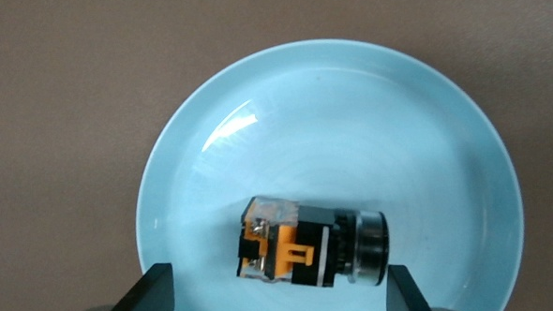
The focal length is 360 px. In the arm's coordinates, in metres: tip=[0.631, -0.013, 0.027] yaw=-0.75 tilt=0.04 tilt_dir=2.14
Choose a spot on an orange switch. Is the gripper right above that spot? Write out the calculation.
Orange switch: pixel (310, 244)
Spot straight below the gripper: (280, 284)
Error right in the picture ~ 0.015 m
Error up in the picture ~ 0.021 m
Picture right, in the arm's axes = (cos(yaw), sin(yaw)) = (cos(-0.75), sin(-0.75)) = (0.732, -0.682)
Picture up, in the arm's axes = (-sin(yaw), cos(yaw)) = (0.682, 0.732)
Move = error right * picture right + error up * picture up = 0.015 * (0.732, -0.682) + 0.021 * (0.682, 0.732) = (0.025, 0.005) m
Goal = tip + move = (0.631, -0.013) + (0.025, 0.005) = (0.656, -0.008) m
Length of the move = sqrt(0.025**2 + 0.005**2) = 0.025 m
Lined up (within 0.02 m)? 0.025 >= 0.02, so no
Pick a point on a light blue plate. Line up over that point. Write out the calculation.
Light blue plate: pixel (422, 154)
Spot straight below the gripper: (280, 284)
Error right in the picture ~ 0.070 m
Error up in the picture ~ 0.057 m
Picture right, in the arm's axes = (cos(yaw), sin(yaw)) = (cos(-0.75), sin(-0.75)) = (0.732, -0.682)
Picture up, in the arm's axes = (-sin(yaw), cos(yaw)) = (0.682, 0.732)
Move = error right * picture right + error up * picture up = 0.070 * (0.732, -0.682) + 0.057 * (0.682, 0.732) = (0.090, -0.006) m
Goal = tip + move = (0.631, -0.013) + (0.090, -0.006) = (0.721, -0.019) m
Length of the move = sqrt(0.090**2 + (-0.006)**2) = 0.090 m
Lined up before moving (within 0.02 m)? 0.090 >= 0.02, so no
